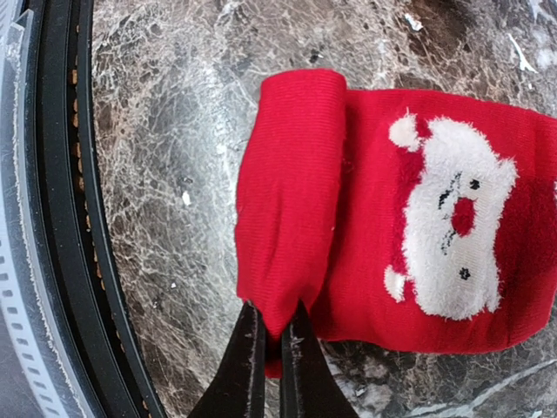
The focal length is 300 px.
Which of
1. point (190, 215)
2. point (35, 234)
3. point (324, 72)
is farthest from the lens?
point (35, 234)

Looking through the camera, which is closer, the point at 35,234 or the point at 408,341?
the point at 408,341

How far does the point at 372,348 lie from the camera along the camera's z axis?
93 millimetres

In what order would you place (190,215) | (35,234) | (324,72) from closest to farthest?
(324,72) → (190,215) → (35,234)

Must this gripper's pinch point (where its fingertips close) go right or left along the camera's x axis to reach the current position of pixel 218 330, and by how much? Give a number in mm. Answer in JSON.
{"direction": "left", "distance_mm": 20}

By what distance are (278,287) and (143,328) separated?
7.8 centimetres

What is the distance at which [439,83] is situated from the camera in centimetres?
8.3

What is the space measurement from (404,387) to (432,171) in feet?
0.259

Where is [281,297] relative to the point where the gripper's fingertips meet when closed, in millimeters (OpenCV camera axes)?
(2, -8, -10)

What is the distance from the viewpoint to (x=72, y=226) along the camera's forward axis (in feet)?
0.394

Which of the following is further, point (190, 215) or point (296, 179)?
point (190, 215)

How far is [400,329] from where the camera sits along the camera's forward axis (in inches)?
3.25

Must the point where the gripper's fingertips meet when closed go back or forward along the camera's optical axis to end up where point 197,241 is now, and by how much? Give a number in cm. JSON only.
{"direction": "forward", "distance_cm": 2.5}

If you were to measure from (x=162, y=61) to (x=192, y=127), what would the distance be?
0.034 m

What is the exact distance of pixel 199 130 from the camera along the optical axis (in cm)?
10.3

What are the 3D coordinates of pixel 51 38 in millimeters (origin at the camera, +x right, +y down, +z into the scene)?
(-127, -100, 122)

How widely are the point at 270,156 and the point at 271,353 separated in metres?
0.052

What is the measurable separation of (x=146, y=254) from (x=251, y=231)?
5.8 centimetres

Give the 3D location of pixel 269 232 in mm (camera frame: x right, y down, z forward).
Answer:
(0, 5, 73)

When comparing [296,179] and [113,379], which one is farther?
[113,379]

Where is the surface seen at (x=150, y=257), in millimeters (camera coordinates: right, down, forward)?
(-47, 19, 110)

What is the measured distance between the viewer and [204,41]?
3.98 inches

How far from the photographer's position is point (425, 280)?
0.082 m

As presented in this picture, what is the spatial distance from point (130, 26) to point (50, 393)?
0.723 ft

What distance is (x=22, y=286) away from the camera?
0.425 ft

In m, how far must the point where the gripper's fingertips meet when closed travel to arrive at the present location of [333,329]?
0.023

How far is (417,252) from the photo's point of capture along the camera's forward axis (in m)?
0.082
